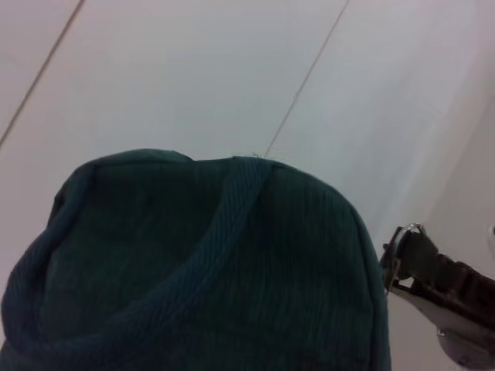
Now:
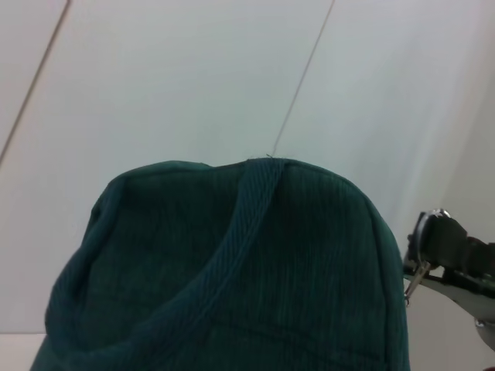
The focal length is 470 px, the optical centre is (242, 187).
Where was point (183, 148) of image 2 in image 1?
[180, 142]
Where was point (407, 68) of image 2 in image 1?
[402, 89]
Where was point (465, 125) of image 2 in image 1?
[453, 150]
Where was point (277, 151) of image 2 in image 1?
[269, 155]
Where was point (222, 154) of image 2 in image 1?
[216, 152]
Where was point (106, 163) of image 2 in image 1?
[104, 149]
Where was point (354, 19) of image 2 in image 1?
[356, 37]
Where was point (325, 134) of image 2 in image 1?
[317, 144]
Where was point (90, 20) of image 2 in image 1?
[104, 12]
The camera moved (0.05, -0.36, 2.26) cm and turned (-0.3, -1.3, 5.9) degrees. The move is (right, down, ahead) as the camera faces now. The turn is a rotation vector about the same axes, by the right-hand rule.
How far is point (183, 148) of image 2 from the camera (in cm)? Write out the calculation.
Same point in image 1: (180, 142)
Lens distortion: small
Without the rotation = (180, 142) rotated by (0.3, 1.3, -5.9) degrees = (186, 146)
Parallax in x = 186 - 183 = 3 px, too small to triangulate
Depth by eye ≈ 53.3 cm
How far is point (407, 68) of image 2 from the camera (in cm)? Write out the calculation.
Same point in image 1: (402, 89)
Lens distortion: small
Without the rotation = (402, 89) rotated by (0.3, 1.3, -5.9) degrees = (403, 69)
Parallax in x = 403 - 407 = -4 px, too small to triangulate
Depth by eye ≈ 90.2 cm
